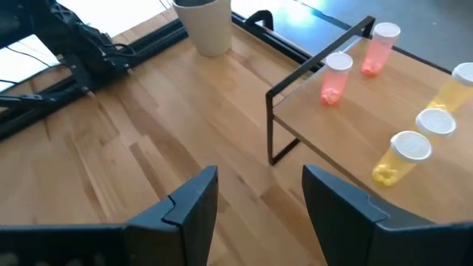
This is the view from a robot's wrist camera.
> If the image gets a direction arrow showing which way the pale yellow bottle at (455, 92) must move to reach the gripper, does it point left or right?
left
> Suppose the image is cut down the middle and the two halves trade places. Would the white cap at (436, 123) then sit in the left-hand half?
yes
> In the camera's view, which direction should the gripper travel to reach the white cap at (436, 123), left or right?
right
